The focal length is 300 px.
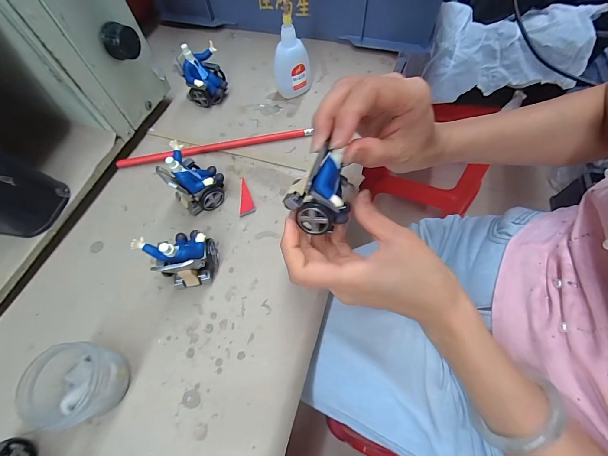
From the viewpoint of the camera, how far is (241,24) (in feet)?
1.485

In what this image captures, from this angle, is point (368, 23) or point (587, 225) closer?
point (587, 225)

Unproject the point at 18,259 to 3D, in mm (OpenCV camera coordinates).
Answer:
(-262, 29, 278)

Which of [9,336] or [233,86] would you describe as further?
[233,86]

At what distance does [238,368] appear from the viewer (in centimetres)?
24.6

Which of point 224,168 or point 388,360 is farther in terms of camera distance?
point 224,168

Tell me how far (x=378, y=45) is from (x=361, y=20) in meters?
0.040

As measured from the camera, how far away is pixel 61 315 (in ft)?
0.903

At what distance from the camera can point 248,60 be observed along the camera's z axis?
16.79 inches

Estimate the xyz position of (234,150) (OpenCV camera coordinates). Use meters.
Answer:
(-0.080, -0.089, 0.348)

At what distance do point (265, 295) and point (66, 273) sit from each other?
0.641 feet

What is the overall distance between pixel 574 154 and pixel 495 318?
0.190 metres

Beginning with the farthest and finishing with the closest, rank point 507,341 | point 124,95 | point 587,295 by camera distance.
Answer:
point 124,95
point 507,341
point 587,295

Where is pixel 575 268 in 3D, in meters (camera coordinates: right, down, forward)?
(0.233, 0.035, 0.260)

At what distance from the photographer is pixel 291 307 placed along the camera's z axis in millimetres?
267

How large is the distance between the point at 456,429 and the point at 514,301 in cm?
13.6

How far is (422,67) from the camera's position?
1.888 feet

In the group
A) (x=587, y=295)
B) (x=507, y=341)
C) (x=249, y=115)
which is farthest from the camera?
(x=249, y=115)

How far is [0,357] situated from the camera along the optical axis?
0.843 feet

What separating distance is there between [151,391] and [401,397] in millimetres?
225

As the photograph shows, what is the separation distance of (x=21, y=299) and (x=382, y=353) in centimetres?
34.7

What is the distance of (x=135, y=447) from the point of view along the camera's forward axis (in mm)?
227

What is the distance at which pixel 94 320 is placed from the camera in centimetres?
27.3
